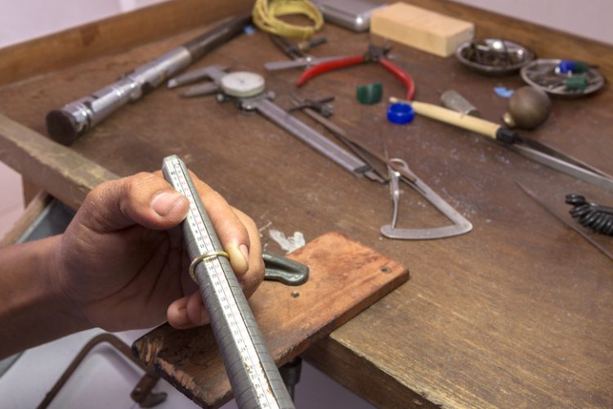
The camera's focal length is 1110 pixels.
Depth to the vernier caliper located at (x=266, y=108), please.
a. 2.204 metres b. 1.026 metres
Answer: b
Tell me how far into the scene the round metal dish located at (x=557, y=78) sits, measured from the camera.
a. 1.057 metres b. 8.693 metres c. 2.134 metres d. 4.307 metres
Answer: a
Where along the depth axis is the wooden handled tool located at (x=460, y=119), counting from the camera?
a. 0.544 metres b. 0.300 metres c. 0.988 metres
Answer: c
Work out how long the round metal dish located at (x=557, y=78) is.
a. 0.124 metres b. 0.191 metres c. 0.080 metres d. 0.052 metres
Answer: c
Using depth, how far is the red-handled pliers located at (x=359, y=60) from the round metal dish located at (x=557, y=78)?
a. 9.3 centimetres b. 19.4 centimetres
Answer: b
